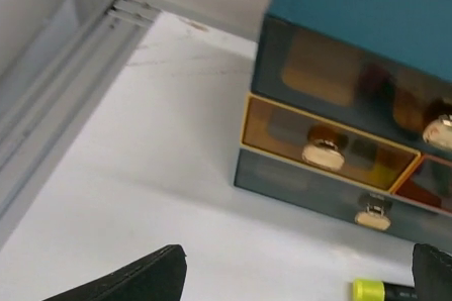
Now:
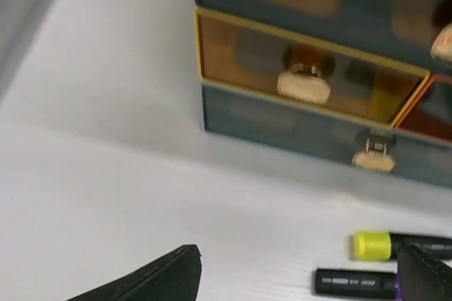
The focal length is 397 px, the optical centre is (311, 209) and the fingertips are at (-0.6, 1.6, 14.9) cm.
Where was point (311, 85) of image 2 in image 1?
[329, 155]
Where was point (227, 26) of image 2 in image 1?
[268, 106]
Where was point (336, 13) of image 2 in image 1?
[350, 105]
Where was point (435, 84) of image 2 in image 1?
[425, 162]
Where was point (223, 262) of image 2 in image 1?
[240, 297]
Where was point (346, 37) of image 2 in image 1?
[357, 122]
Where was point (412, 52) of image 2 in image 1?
[407, 137]
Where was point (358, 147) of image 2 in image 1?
[360, 208]
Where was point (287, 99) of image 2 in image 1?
[308, 165]
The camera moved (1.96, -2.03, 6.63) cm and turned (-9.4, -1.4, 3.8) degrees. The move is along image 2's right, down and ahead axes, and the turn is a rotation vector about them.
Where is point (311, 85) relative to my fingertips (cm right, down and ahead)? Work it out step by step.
Match in image 1: (329, 155)
Lens distortion: small
Without the rotation = (329, 155) rotated by (9.4, 1.4, -3.8) degrees = (334, 85)
Shift in x = 334 - 311 = 23 px
Pixels from centre = 334 - 311 = 23 px
Depth = (focal length × move right - pixels from centre × move ahead) / shift = (397 × 1.96 - 23 × 6.63) / 23 = (778.12 - 152.49) / 23 = 625.63 / 23 = 27.2 cm
Right of the camera = (x - centre x) × depth / focal length = (311 - 311) × 27.2 / 397 = 0.0 cm
Down from the camera = (y - centre y) × depth / focal length = (85 - 209) × 27.2 / 397 = -8.5 cm
Offset = (right, down, depth) - fingertips = (0.0, -8.5, 27.2) - (-0.6, 1.6, 14.9) = (0.6, -10.1, 12.3) cm
Would closing now pinch that exact spot? no
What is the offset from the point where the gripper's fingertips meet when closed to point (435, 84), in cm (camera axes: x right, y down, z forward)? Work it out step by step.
Match in image 1: (425, 162)
Lens distortion: small
Without the rotation = (425, 162) rotated by (9.4, 1.4, -3.8) degrees = (434, 85)
Shift in x = 434 - 435 = -1 px, too small to triangulate
Depth by eye ≈ 28.0 cm
Right of the camera = (x - centre x) × depth / focal length = (435 - 311) × 28.0 / 397 = 8.7 cm
Down from the camera = (y - centre y) × depth / focal length = (84 - 209) × 28.0 / 397 = -8.8 cm
Offset = (right, down, depth) - fingertips = (8.7, -8.8, 28.0) - (-0.6, 1.6, 14.9) = (9.3, -10.4, 13.1) cm
Would closing now pinch that exact spot? no
